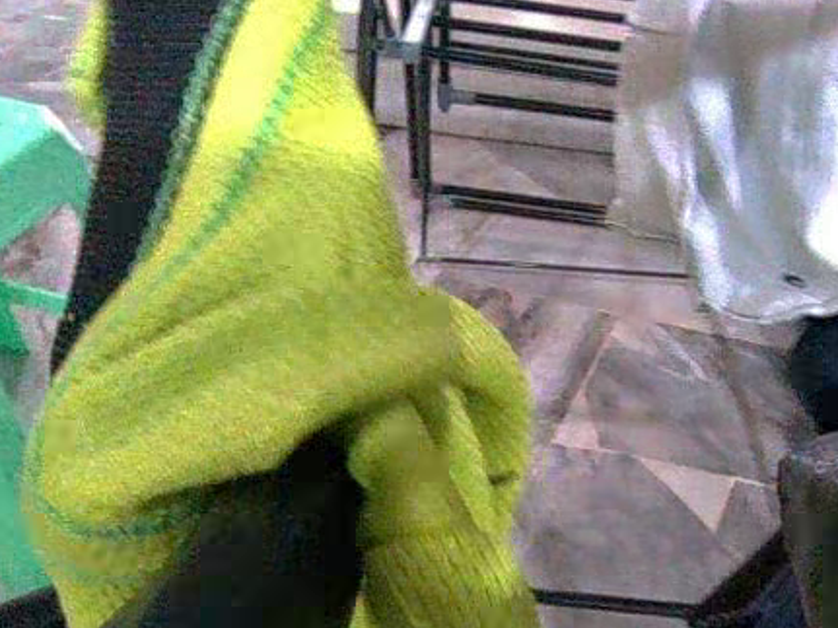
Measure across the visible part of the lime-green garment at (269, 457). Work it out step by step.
Real span ~ 5.6 cm
Edges: (25, 513), (528, 399)
Span in pixels = sqrt((528 - 25)**2 + (513 - 399)**2) = 516 px
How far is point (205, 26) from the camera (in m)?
0.084
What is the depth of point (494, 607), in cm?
8.5
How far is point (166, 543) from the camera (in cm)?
7.8
